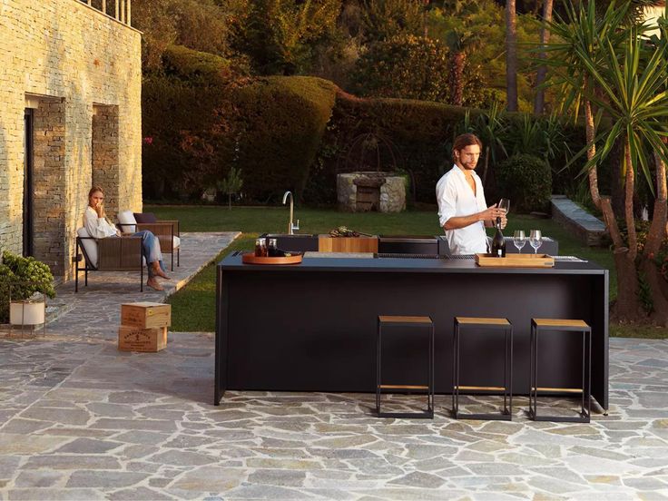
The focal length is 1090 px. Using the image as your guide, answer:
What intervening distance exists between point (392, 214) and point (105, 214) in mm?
9620

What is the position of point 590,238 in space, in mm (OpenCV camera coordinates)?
(4192, -200, 17750)

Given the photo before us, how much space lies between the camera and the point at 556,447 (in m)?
6.20

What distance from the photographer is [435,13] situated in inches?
1494

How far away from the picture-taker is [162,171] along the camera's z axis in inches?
973

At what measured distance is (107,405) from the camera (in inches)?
274

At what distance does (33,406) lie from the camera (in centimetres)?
690

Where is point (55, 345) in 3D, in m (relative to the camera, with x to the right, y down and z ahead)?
(-2.28, 0.78, 8.91)

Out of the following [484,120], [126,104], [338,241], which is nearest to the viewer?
[338,241]

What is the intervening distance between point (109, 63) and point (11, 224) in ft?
14.3

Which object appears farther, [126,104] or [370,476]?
[126,104]

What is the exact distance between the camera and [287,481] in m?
5.46

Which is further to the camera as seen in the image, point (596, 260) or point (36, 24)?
point (596, 260)

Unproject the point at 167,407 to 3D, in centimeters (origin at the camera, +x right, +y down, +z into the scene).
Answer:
(-106, 101, 693)

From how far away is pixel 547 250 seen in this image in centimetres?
1010

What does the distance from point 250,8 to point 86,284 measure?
20.9m

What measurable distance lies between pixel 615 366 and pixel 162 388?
3.53 m

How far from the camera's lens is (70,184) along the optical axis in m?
12.9

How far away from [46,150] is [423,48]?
67.6 ft

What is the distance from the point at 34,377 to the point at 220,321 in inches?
64.8

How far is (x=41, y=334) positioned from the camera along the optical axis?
9.37 meters

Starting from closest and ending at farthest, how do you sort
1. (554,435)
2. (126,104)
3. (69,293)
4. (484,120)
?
(554,435), (69,293), (126,104), (484,120)

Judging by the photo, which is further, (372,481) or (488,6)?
(488,6)
